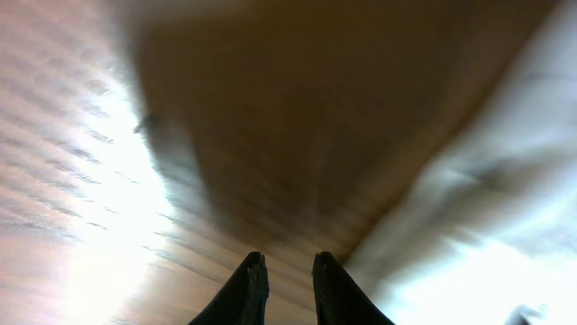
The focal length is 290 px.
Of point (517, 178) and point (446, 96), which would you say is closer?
point (446, 96)

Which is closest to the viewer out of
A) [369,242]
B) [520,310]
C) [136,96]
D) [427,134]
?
[136,96]

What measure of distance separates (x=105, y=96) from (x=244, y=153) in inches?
1.48

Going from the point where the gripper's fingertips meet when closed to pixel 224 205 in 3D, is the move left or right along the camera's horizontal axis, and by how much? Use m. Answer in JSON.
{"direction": "left", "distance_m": 0.020}

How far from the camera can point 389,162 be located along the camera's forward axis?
96 mm

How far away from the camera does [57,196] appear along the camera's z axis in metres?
0.083

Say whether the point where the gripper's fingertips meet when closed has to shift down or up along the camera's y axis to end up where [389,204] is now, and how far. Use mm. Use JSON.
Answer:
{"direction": "up", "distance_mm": 19}

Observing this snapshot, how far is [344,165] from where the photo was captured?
9.4 centimetres

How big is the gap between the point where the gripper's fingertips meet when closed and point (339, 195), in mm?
29

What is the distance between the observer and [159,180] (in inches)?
3.37

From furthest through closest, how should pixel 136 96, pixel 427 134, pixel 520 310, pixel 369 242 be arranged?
pixel 520 310 → pixel 369 242 → pixel 427 134 → pixel 136 96

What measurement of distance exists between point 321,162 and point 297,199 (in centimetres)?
1.6

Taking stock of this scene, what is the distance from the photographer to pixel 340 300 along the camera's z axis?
2.50 inches

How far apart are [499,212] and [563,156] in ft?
0.098

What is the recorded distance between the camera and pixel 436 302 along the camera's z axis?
14.7 cm

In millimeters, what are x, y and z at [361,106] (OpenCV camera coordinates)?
(20, -16, 84)

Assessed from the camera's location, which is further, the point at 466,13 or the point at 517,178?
the point at 517,178

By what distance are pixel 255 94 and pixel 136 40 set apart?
0.098ft

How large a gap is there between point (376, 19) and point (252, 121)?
0.041m

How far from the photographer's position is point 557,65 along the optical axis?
0.289 ft

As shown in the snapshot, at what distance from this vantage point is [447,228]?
0.119m

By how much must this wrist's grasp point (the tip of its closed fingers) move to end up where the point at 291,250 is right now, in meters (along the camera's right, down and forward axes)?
(0.001, -0.001, 0.014)

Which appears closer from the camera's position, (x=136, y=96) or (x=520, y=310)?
(x=136, y=96)

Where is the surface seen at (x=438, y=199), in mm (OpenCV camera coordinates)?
(55, 14, 109)

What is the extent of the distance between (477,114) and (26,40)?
0.121m

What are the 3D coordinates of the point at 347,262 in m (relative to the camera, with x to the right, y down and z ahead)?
(0.023, 0.040, 0.119)

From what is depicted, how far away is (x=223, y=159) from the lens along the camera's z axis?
85 millimetres
